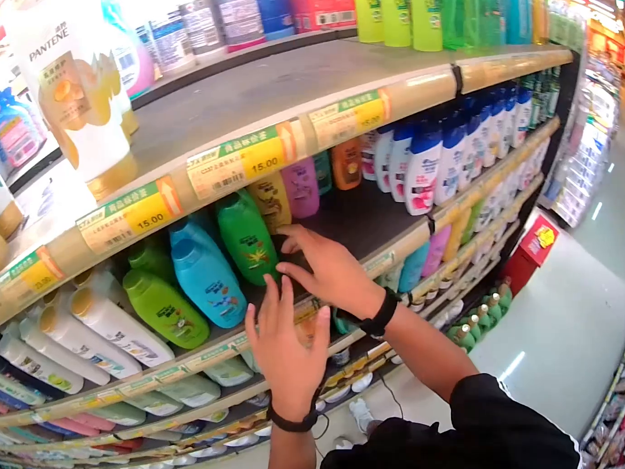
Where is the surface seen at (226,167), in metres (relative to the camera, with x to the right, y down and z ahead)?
(-0.065, -0.050, 0.199)

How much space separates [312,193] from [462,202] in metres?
0.300

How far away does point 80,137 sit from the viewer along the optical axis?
0.436 feet

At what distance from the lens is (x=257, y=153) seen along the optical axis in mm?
205

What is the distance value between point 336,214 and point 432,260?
28.1 centimetres

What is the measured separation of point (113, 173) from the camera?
172mm

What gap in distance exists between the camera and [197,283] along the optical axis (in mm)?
301

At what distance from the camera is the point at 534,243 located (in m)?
1.297

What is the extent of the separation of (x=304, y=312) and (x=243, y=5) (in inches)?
21.34

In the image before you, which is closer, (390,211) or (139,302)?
(139,302)

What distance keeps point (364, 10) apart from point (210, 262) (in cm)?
44.9

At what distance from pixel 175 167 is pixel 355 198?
44.4 cm

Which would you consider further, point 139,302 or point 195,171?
point 139,302

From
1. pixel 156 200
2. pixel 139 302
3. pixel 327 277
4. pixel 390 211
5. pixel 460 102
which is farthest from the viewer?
pixel 390 211

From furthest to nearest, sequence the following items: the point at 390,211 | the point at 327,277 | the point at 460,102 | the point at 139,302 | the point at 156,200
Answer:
1. the point at 390,211
2. the point at 460,102
3. the point at 327,277
4. the point at 139,302
5. the point at 156,200

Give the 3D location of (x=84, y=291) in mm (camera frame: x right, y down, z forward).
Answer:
(-252, 70, 230)

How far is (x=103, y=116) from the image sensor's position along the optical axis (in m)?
0.143

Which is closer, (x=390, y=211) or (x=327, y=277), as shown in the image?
(x=327, y=277)

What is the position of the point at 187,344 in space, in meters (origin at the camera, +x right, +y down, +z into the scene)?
(-0.175, 0.161, 0.350)

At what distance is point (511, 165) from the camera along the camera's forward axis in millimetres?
578

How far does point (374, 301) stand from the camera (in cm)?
34.9

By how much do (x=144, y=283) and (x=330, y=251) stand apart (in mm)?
225

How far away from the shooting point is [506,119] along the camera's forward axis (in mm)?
471
